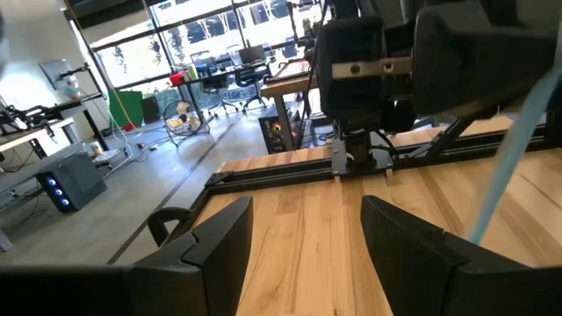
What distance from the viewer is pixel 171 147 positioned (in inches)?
162.74

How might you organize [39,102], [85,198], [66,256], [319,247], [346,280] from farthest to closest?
[39,102] > [85,198] > [66,256] > [319,247] > [346,280]

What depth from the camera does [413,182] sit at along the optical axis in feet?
1.790

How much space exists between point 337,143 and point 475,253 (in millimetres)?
656

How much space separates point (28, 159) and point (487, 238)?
13.634 feet

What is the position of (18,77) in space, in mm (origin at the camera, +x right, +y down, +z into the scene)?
(-3162, -999, 3370)

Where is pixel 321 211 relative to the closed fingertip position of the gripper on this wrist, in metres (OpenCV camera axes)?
(0.064, 0.076, 0.429)

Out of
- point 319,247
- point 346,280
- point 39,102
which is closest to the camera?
point 346,280

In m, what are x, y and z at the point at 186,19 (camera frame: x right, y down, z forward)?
(-1.421, -2.088, 4.169)

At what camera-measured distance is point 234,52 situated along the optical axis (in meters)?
4.264

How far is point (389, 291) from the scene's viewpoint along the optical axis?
0.278ft

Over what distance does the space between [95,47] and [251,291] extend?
5.367 m

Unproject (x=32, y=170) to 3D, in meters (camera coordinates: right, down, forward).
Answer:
(-2.520, 0.098, 2.833)

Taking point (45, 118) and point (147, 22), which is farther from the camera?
point (147, 22)

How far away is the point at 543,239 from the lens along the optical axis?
0.363 m

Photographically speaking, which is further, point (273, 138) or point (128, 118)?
point (128, 118)

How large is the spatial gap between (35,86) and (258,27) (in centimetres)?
297.0

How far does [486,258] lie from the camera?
0.060m

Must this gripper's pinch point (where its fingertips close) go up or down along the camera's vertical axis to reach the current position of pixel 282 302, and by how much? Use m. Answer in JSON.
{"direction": "down", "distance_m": 0.171}

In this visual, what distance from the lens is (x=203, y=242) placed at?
0.223 ft

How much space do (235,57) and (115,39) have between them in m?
1.940

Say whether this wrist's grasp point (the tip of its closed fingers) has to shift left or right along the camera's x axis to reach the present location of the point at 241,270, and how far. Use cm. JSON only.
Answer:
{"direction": "left", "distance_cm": 2.3}

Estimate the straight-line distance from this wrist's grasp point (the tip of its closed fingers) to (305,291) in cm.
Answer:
32.1

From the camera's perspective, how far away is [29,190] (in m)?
3.458

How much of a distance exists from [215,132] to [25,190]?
242.2 cm

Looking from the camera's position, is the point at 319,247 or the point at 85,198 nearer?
the point at 319,247

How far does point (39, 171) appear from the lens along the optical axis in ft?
9.136
